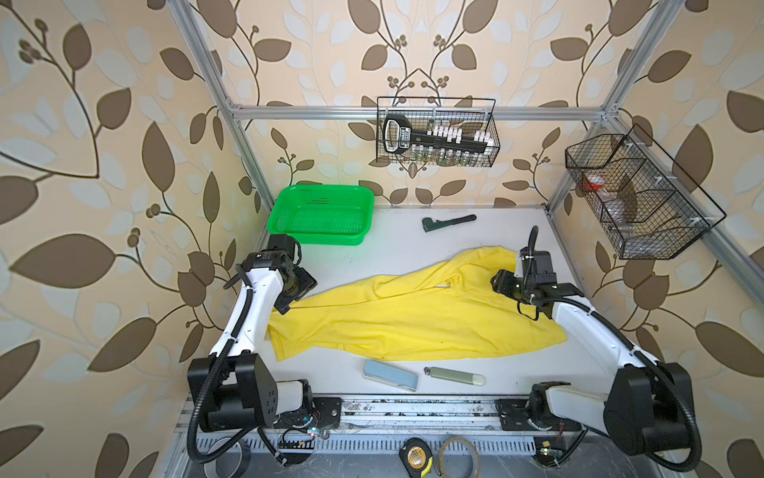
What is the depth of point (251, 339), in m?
0.442
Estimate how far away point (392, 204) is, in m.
1.268
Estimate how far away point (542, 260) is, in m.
0.672
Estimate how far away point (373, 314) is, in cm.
93.8
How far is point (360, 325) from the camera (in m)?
0.890
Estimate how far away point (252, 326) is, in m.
0.459
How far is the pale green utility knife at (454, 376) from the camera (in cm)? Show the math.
Endpoints: (423, 371), (485, 381)
Actual size: about 16.9 cm
Apparent size = sqrt((485 - 423)^2 + (381 - 371)^2) = 63 px
Focal length: about 290 px
Depth = focal length * actual size / apparent size = 290 * 16.9 / 63 = 77.8 cm
